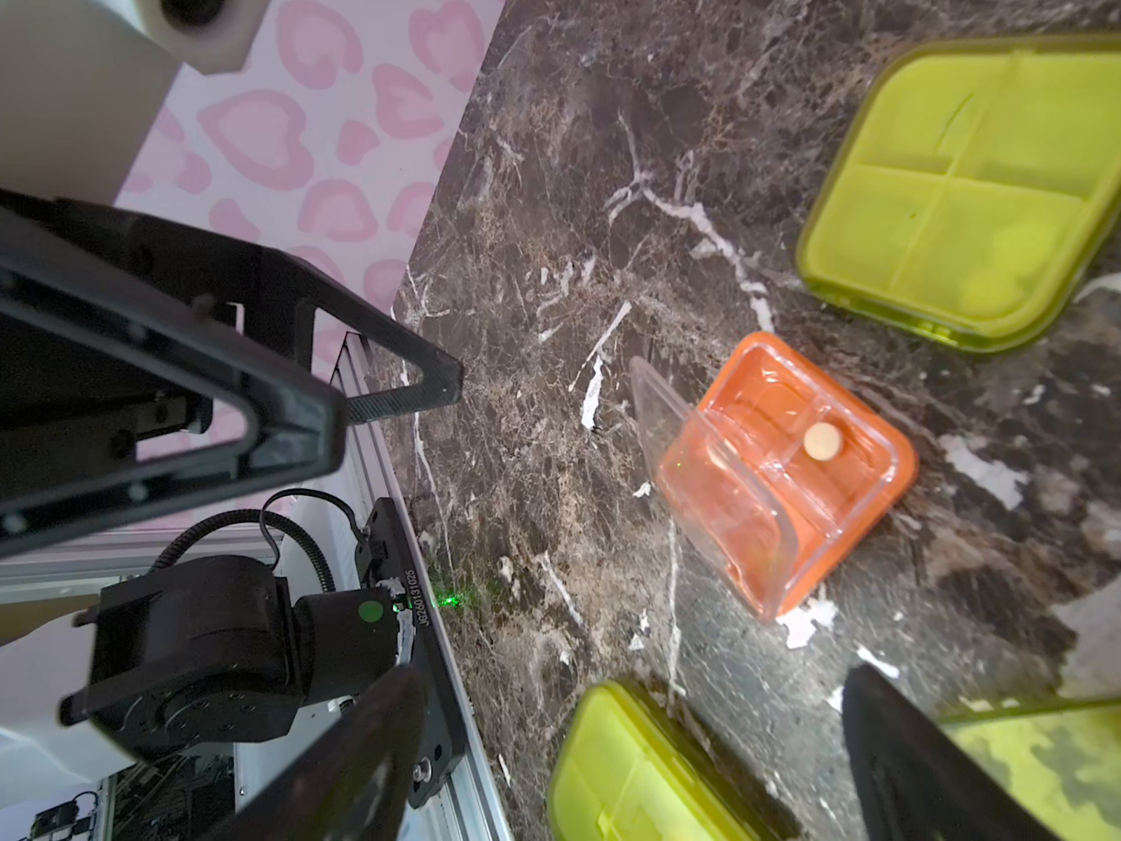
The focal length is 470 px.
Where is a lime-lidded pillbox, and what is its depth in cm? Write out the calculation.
Pixel: (1004, 141)
Endpoints: (862, 105), (1111, 229)
Apparent span = sqrt((1111 - 862)^2 + (229 - 105)^2) = 278 px
Physical span: about 7.1 cm
Distance = focal length * physical span / apparent span = 470 * 7.1 / 278 = 12.0 cm
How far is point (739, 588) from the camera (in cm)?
15.6
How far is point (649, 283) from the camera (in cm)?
22.1
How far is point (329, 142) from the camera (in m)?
0.412
